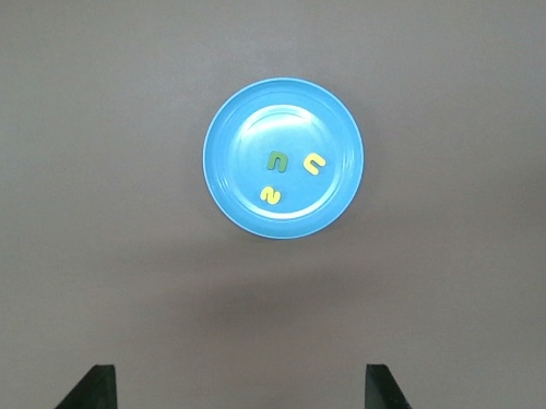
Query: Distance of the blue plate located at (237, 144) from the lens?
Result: about 53.4 centimeters
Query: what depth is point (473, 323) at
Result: about 58.3 centimeters
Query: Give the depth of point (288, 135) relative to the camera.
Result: about 53.6 centimeters
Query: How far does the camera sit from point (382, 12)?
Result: about 52.5 centimeters
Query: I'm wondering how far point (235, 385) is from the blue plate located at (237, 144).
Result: about 33.4 centimeters
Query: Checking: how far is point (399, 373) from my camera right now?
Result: about 59.0 centimeters
